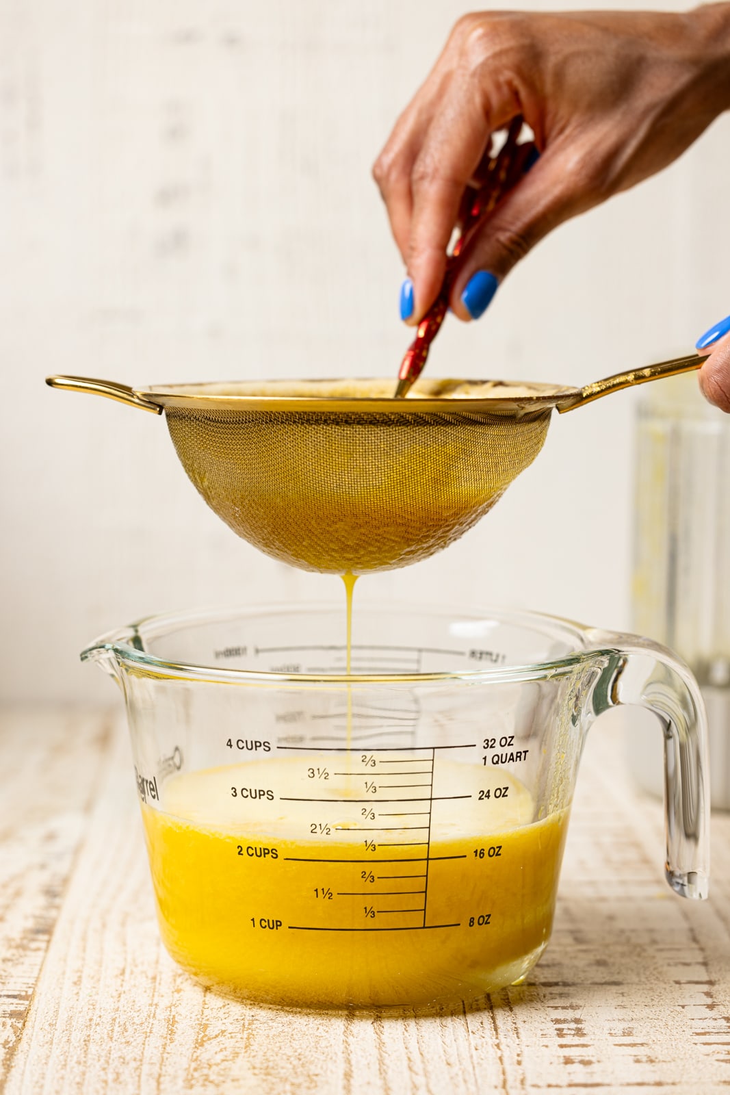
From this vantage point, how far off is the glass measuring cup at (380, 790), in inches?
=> 22.4 inches
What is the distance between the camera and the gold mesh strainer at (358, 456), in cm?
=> 58.6 centimetres
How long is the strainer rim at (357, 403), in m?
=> 0.133 metres
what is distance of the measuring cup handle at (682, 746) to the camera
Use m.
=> 0.598 metres
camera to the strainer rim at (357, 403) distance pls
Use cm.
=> 56.8 centimetres
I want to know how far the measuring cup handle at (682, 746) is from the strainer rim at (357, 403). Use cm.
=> 15.0 centimetres
